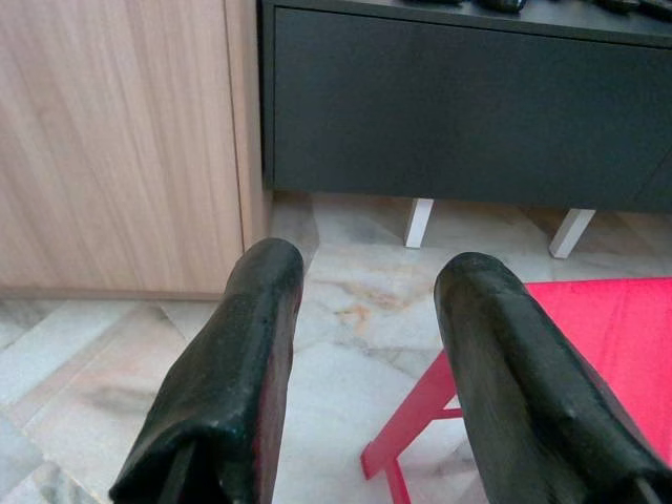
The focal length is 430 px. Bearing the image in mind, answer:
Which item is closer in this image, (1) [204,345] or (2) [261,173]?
(1) [204,345]

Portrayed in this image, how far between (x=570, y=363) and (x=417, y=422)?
18.70 inches

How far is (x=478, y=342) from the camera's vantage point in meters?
0.08

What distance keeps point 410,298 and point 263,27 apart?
23.60 inches

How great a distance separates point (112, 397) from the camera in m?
0.71

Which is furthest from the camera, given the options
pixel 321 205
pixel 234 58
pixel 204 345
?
pixel 321 205

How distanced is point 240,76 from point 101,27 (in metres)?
0.16

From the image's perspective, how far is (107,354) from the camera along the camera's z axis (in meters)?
0.77

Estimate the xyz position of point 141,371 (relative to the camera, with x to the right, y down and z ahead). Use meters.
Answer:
(-0.350, 0.210, 0.755)

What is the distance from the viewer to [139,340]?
0.80 m

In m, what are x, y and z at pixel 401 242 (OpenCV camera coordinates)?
(0.155, -0.024, 1.089)

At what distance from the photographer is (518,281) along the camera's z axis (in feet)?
0.30

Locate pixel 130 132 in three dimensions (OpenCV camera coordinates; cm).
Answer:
(-27.9, -15.8, 57.1)

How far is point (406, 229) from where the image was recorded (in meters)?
1.05

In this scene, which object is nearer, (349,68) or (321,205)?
(349,68)

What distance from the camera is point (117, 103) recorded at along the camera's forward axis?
543 millimetres

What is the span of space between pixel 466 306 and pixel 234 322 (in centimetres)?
4.6

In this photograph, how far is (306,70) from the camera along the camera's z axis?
685 mm

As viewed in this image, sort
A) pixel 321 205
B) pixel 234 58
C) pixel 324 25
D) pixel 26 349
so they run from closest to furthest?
pixel 234 58
pixel 324 25
pixel 26 349
pixel 321 205

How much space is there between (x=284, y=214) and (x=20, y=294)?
582mm

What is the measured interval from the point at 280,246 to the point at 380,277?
2.932 feet

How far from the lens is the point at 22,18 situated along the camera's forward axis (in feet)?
1.55

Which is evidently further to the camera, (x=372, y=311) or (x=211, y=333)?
(x=372, y=311)
